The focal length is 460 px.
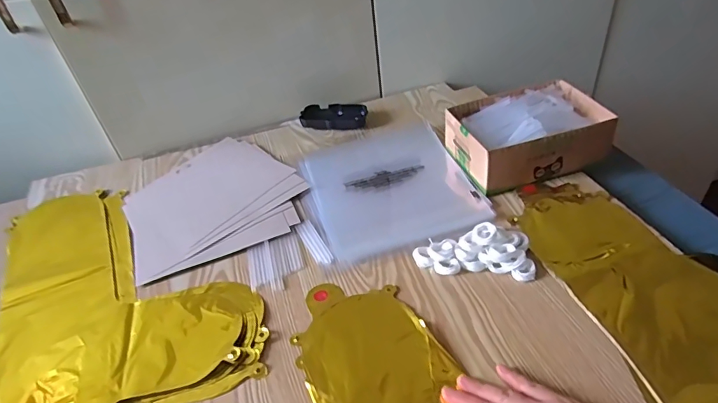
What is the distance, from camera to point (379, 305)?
19.25 inches

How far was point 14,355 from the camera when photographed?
19.44 inches

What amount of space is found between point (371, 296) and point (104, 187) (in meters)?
0.487

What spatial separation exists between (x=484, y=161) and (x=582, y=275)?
0.175m

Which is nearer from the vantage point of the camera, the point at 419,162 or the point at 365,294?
the point at 365,294

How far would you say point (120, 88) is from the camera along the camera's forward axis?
0.697 meters

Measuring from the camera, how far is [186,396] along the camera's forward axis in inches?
17.30

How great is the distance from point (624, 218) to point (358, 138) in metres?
0.397

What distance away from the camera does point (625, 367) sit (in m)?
0.413

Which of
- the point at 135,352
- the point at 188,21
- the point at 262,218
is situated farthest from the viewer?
the point at 188,21

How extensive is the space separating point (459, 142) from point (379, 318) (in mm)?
277

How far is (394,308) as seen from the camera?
483 millimetres

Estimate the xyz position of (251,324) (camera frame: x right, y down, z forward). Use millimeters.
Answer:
(-115, 132, 492)

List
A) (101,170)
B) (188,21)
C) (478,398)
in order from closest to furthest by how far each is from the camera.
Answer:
(478,398) < (188,21) < (101,170)

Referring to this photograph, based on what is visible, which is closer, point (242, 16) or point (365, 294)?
point (365, 294)

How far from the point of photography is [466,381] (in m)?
0.409

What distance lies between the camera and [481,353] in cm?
43.8

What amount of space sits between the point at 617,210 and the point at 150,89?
0.681m

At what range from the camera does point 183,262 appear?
58.1 centimetres

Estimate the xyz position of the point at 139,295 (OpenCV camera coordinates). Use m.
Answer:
(-0.259, 0.112, 0.544)

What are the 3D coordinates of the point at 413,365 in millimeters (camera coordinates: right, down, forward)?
(51, 154, 433)

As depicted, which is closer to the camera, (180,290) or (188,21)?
(180,290)

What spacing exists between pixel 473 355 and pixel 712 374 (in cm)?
19.7
